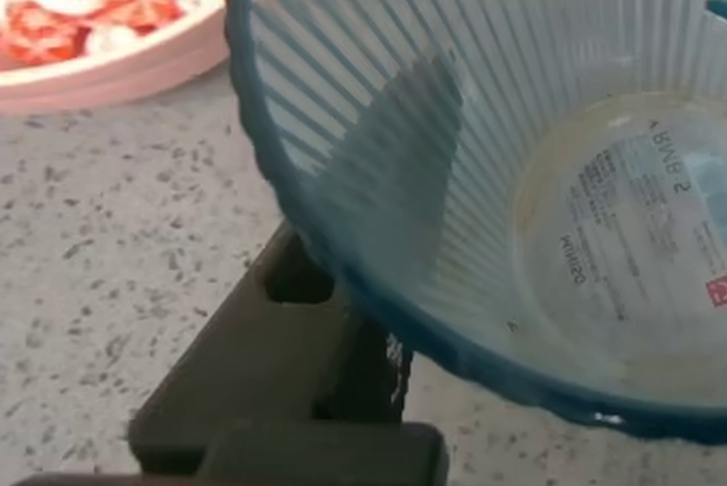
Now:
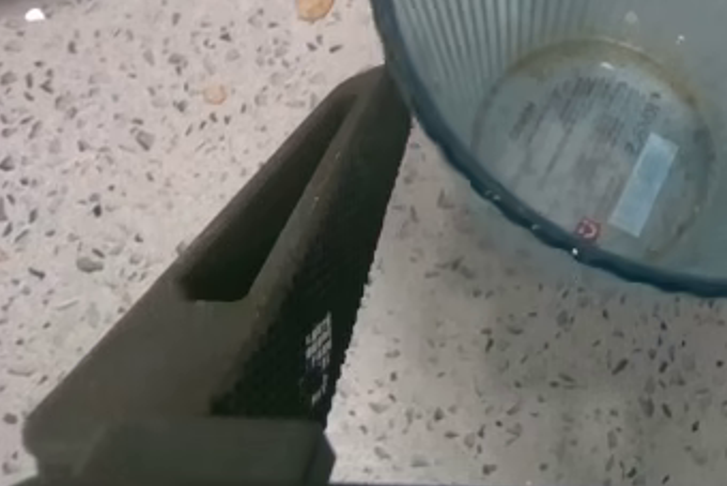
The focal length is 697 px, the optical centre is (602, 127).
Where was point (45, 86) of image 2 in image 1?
[211, 162]
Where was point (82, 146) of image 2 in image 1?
[239, 212]
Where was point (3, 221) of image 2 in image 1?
[178, 270]
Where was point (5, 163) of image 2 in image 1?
[179, 223]
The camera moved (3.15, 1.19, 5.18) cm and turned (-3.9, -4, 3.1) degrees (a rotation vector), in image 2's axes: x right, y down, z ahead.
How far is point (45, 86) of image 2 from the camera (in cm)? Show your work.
Same point in image 1: (211, 162)
Lens distortion: too large to triangulate
Depth: about 16.8 cm
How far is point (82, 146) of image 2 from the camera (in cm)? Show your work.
Same point in image 1: (239, 212)
Lens distortion: too large to triangulate
Depth: about 16.5 cm
